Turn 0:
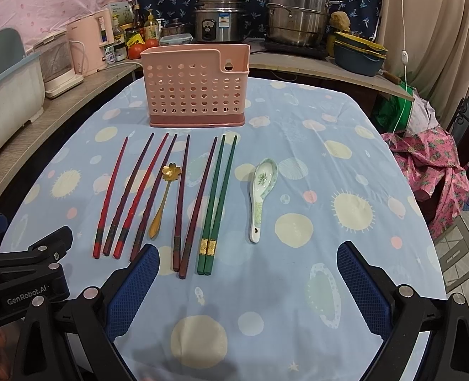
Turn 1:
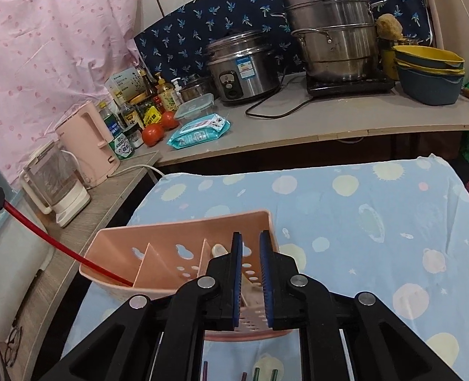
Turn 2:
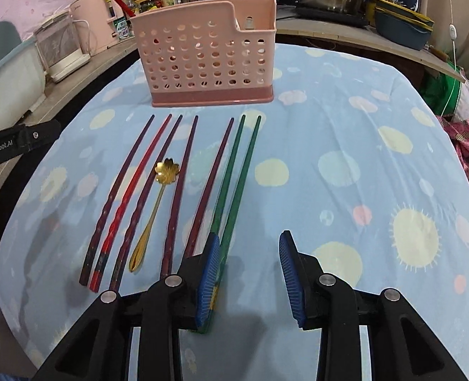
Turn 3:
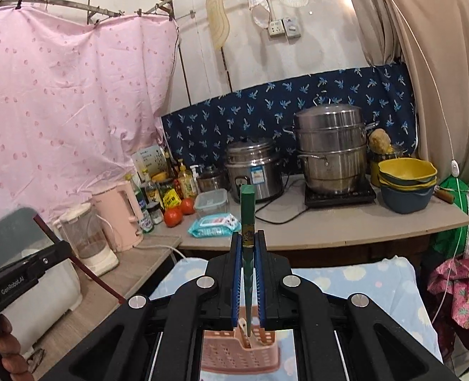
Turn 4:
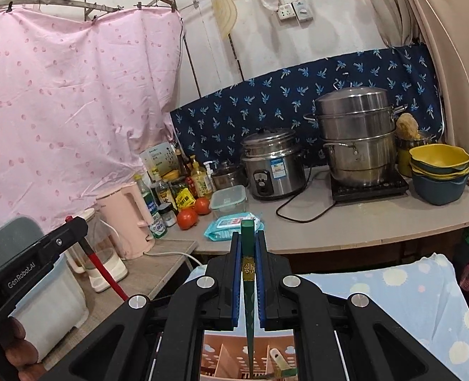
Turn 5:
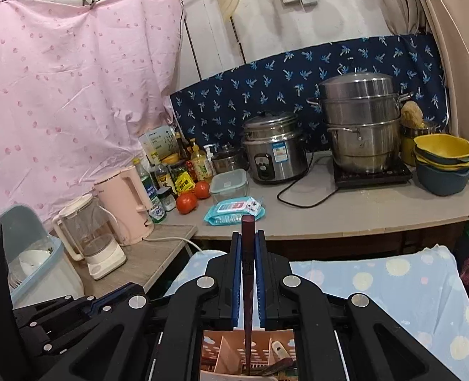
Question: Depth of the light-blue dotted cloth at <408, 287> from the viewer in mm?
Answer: The light-blue dotted cloth at <408, 287> appears at a camera distance of 310 millimetres.

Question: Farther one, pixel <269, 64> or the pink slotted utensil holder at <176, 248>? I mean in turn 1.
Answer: Between pixel <269, 64> and the pink slotted utensil holder at <176, 248>, the one lying at greater depth is pixel <269, 64>.

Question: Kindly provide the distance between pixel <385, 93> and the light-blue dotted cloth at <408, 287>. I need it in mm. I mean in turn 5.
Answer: Measured in 3D, the distance from pixel <385, 93> to the light-blue dotted cloth at <408, 287> is 536 millimetres.

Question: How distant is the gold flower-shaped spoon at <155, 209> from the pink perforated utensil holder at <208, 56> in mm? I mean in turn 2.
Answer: Measured in 3D, the distance from the pink perforated utensil holder at <208, 56> to the gold flower-shaped spoon at <155, 209> is 192 millimetres.

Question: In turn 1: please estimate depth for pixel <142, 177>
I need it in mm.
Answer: The z-distance from the camera to pixel <142, 177> is 568 millimetres.

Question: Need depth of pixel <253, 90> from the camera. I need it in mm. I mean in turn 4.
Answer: Measured from the camera, pixel <253, 90> is 1004 millimetres away.

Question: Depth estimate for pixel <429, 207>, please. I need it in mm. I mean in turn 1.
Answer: Pixel <429, 207> sits 239 millimetres from the camera.

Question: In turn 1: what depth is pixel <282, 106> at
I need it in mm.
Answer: Along the camera's viewing axis, pixel <282, 106> is 645 millimetres out.

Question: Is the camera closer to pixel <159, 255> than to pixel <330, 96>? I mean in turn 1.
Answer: yes

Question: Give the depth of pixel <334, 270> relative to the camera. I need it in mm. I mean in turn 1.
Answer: The camera sees pixel <334, 270> at a depth of 242 millimetres.

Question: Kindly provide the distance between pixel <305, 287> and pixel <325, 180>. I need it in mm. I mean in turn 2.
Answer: Measured point to point, pixel <305, 287> and pixel <325, 180> are 147 millimetres apart.

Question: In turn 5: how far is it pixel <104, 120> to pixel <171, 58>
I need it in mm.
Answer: Measured in 3D, the distance from pixel <104, 120> to pixel <171, 58> is 555 millimetres.

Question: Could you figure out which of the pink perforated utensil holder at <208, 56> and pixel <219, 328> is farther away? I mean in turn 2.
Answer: Between the pink perforated utensil holder at <208, 56> and pixel <219, 328>, the greater distance from the camera belongs to the pink perforated utensil holder at <208, 56>.

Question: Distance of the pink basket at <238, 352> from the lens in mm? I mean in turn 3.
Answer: Looking through the camera, the pink basket at <238, 352> is about 272 millimetres away.

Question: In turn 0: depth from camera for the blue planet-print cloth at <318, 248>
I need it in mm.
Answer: The z-distance from the camera to the blue planet-print cloth at <318, 248> is 233 millimetres.

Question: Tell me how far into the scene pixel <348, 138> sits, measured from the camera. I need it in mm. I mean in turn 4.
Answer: Pixel <348, 138> sits 609 millimetres from the camera.

